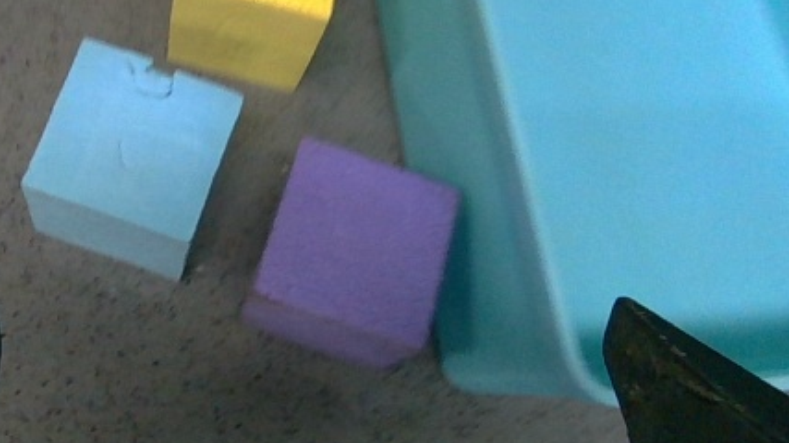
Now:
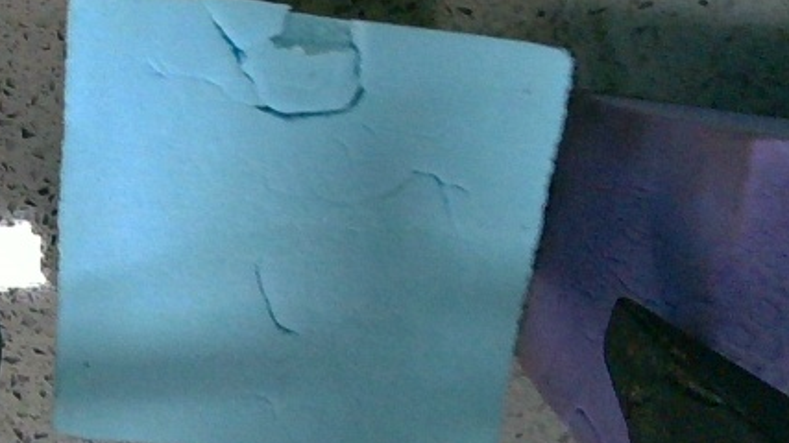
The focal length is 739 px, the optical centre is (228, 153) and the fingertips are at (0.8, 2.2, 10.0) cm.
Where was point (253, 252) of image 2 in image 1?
[120, 135]
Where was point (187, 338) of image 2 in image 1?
[87, 160]
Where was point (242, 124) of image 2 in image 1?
[128, 93]
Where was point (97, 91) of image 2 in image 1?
[81, 70]
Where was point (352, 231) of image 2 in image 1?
[157, 136]
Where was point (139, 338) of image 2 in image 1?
[69, 156]
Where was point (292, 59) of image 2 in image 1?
[151, 76]
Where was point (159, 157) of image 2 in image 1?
[95, 97]
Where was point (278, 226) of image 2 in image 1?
[131, 128]
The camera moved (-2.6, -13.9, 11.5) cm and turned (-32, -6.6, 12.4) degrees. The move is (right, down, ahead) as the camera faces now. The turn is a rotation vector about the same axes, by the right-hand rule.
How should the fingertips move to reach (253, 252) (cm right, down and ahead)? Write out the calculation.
Match in image 1: (120, 135)
Lens distortion: small
With the camera's turn undone = (120, 135) rotated by (32, 6.6, -12.4) degrees = (143, -307)
Parallax in y = -307 - 252 = -559 px
Pixels from centre = -307 - 153 = -460 px
Depth = (focal length · move down - pixels from centre · move ahead) / parallax = (739 · (-13.9) - (-460) · 11.5) / (-559) = (-10272.1 - (-5290)) / (-559) = -4982.1 / (-559) = 8.9 cm
Right of the camera = (x - centre x) · depth / focal length = (253 - 228) · 8.9 / 739 = 0.3 cm
Down from the camera = (y - centre y) · depth / focal length = (252 - 153) · 8.9 / 739 = 1.2 cm
Offset = (right, down, depth) - fingertips = (0.3, 1.2, 8.9) - (0.8, 2.2, 10.0) = (-0.5, -1.0, -1.1) cm
Between the fingers? maybe
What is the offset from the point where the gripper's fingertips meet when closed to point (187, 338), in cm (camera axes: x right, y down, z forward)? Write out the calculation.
Match in image 1: (87, 160)
Lens distortion: small
With the camera's turn undone = (87, 160) rotated by (32, 6.6, -12.4) degrees = (116, -264)
Parallax in y = -264 - 338 = -602 px
Pixels from centre = -264 - 153 = -417 px
Depth = (focal length · move down - pixels from centre · move ahead) / parallax = (739 · (-13.9) - (-417) · 11.5) / (-602) = (-10272.1 - (-4795.5)) / (-602) = -5476.6 / (-602) = 9.1 cm
Right of the camera = (x - centre x) · depth / focal length = (187 - 228) · 9.1 / 739 = -0.5 cm
Down from the camera = (y - centre y) · depth / focal length = (338 - 153) · 9.1 / 739 = 2.3 cm
Offset = (right, down, depth) - fingertips = (-0.5, 2.3, 9.1) - (0.8, 2.2, 10.0) = (-1.3, 0.1, -0.9) cm
Between the fingers? yes
